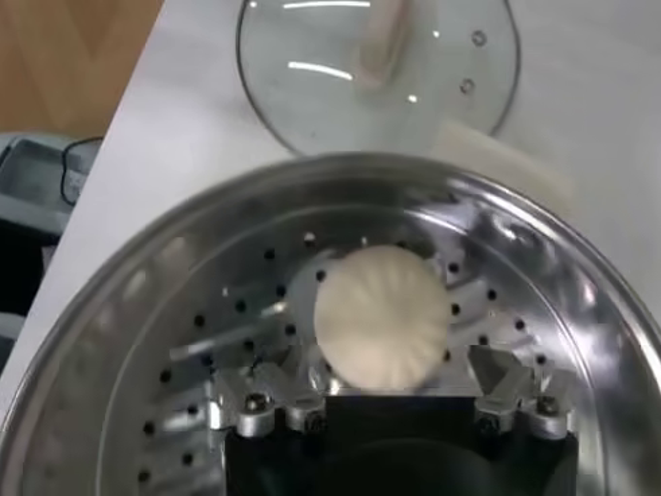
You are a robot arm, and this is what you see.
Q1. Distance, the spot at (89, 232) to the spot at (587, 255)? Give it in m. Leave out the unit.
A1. 0.409

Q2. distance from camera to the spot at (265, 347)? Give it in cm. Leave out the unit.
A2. 25.3

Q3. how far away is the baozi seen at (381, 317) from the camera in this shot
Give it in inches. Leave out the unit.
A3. 8.5

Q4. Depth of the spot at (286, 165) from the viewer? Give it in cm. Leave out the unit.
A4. 19.9

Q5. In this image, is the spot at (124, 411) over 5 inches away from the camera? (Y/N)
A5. Y

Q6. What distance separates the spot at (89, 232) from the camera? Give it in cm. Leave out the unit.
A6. 42.2

